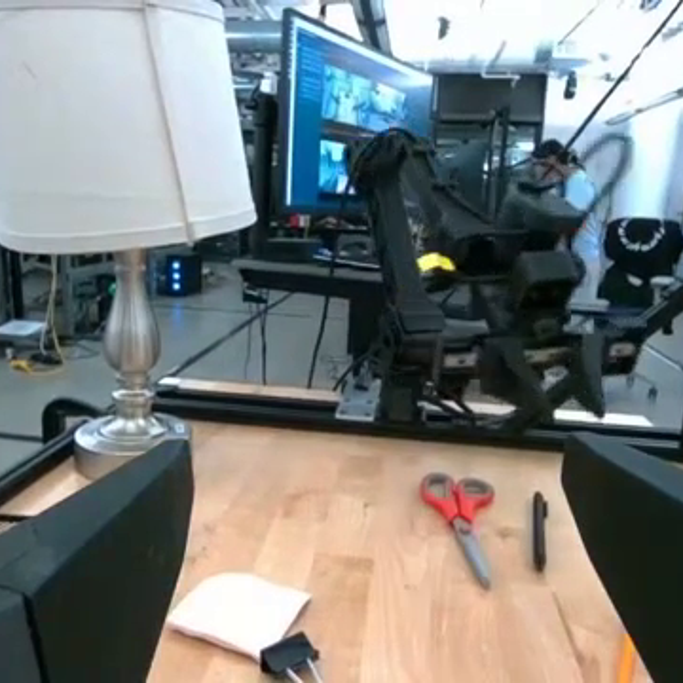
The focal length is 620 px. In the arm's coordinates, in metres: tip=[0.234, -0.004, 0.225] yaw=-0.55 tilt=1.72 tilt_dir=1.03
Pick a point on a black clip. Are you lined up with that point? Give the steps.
Black clip: at (289, 655)
Spot straight below the gripper: below the image
Error right in the image ≈ -0.018 m
Error up in the image ≈ 0.229 m
Image right, in the arm's axes = (cos(yaw), sin(yaw)) = (cos(-0.55), sin(-0.55)) = (0.853, -0.523)
Image up, in the arm's axes = (-sin(yaw), cos(yaw)) = (0.523, 0.853)
Move = error right * image right + error up * image up = -0.018 * (0.853, -0.523) + 0.229 * (0.523, 0.853) = (0.104, 0.205) m
New position = tip + move = (0.234, -0.004) + (0.104, 0.205) = (0.338, 0.201) m
Length of the move = sqrt(0.104^2 + 0.205^2) = 0.230 m
Lined up (within 0.02 m)? 0.230 >= 0.02, so no
